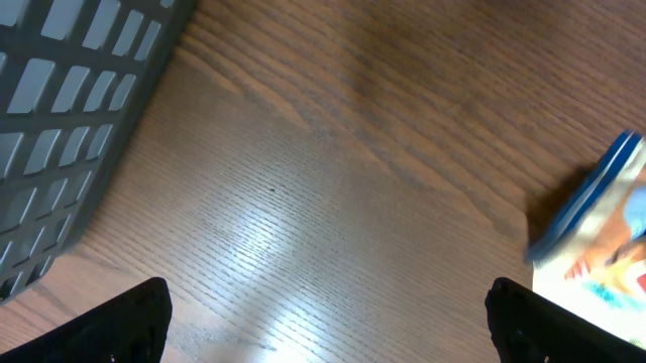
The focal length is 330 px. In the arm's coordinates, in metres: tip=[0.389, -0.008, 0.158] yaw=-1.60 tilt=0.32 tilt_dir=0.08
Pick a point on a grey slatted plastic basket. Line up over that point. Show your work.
Grey slatted plastic basket: pixel (86, 48)
Going straight down, the gripper lands at: (331, 196)
Error right in the image ≈ -0.116 m
Error up in the image ≈ 0.088 m
Image right, in the arm's axes = (cos(yaw), sin(yaw)) = (cos(-1.60), sin(-1.60)) = (-0.029, -1.000)
Image up, in the arm's axes = (-sin(yaw), cos(yaw)) = (1.000, -0.029)
Move = error right · image right + error up · image up = -0.116 · (-0.029, -1.000) + 0.088 · (1.000, -0.029) = (0.091, 0.113) m
Goal = tip + move = (0.389, -0.008) + (0.091, 0.113) = (0.480, 0.105) m
Length of the move = √(0.091² + 0.113²) = 0.145 m
Lined up already (within 0.02 m)? 0.145 ≥ 0.02, so no
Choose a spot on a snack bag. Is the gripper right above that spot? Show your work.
Snack bag: pixel (588, 253)
Going straight down, the gripper lands at: (331, 196)
Error right in the image ≈ 0.175 m
Error up in the image ≈ -0.029 m
Image right, in the arm's axes = (cos(yaw), sin(yaw)) = (cos(-1.60), sin(-1.60)) = (-0.029, -1.000)
Image up, in the arm's axes = (-sin(yaw), cos(yaw)) = (1.000, -0.029)
Move = error right · image right + error up · image up = 0.175 · (-0.029, -1.000) + (-0.029) · (1.000, -0.029) = (-0.034, -0.174) m
Goal = tip + move = (0.389, -0.008) + (-0.034, -0.174) = (0.355, -0.182) m
Length of the move = √((-0.034)² + (-0.174)²) = 0.177 m
Lined up (within 0.02 m)? 0.177 ≥ 0.02, so no
